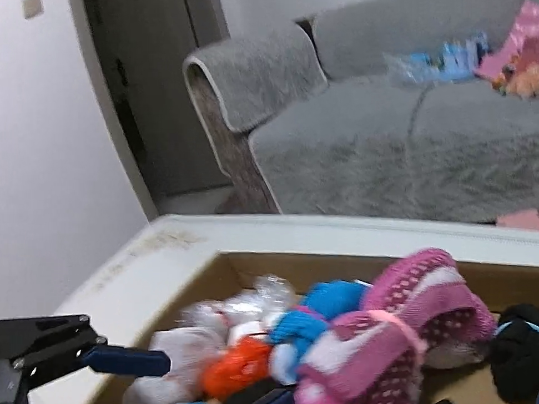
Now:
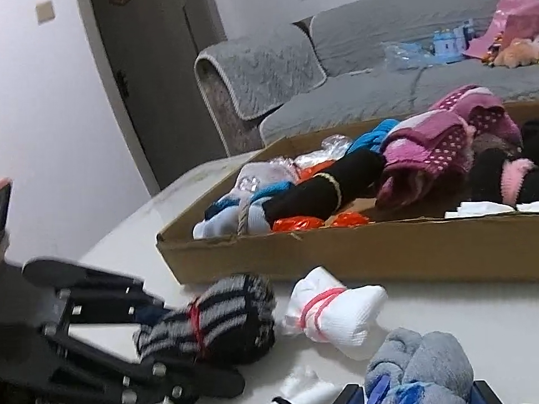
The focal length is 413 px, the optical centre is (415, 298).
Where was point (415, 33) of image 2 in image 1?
[424, 41]
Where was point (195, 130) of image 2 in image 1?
[192, 125]
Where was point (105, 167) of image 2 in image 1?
[92, 173]
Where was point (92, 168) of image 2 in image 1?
[78, 174]
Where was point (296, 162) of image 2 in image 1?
[227, 311]
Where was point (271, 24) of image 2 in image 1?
[274, 19]
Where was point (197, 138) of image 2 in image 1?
[194, 133]
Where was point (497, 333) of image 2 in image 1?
out of view
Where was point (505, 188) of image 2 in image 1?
out of view
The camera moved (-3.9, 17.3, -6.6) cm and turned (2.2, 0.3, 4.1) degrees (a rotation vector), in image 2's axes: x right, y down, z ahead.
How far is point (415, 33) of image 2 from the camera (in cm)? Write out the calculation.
In image 1: (424, 41)
Lens distortion: too large to triangulate
Estimated depth ≈ 140.0 cm
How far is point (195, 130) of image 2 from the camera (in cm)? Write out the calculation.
In image 1: (192, 125)
Lens distortion: too large to triangulate
Estimated depth ≈ 199.7 cm
